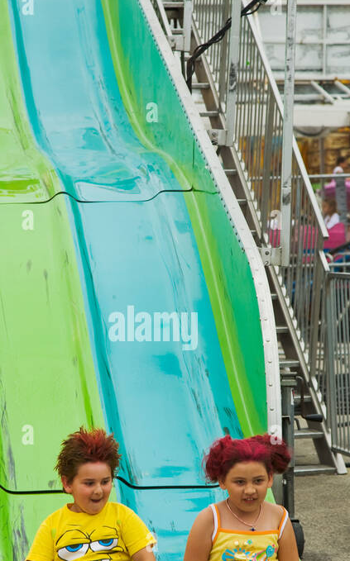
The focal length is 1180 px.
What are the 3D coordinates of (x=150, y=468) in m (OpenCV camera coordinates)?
(-0.14, 1.03, 6.47)

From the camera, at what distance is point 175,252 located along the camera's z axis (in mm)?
7872

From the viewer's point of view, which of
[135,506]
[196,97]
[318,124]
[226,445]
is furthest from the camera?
[318,124]

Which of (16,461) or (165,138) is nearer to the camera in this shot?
(16,461)

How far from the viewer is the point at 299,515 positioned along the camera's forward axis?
25.7 feet

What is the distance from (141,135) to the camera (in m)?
9.44

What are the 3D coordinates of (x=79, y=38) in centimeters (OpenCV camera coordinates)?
(-84, -210, 1046)

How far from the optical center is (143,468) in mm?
6467

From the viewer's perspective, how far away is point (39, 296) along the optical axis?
742 cm

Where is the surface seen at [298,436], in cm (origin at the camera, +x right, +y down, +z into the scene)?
(86, 109, 821)

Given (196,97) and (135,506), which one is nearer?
(135,506)

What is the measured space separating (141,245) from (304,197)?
6.34ft

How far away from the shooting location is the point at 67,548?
487 centimetres

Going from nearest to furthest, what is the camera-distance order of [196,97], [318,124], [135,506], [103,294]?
[135,506]
[103,294]
[196,97]
[318,124]

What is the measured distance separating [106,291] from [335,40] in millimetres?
18573

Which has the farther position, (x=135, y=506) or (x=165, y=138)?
(x=165, y=138)

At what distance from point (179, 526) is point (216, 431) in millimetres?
862

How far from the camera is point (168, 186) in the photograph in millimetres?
8462

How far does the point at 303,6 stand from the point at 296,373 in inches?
662

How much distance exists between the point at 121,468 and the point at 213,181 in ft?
7.65

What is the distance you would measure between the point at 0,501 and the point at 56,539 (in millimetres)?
1288

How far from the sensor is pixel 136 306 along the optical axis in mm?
7466

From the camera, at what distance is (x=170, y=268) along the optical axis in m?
7.74
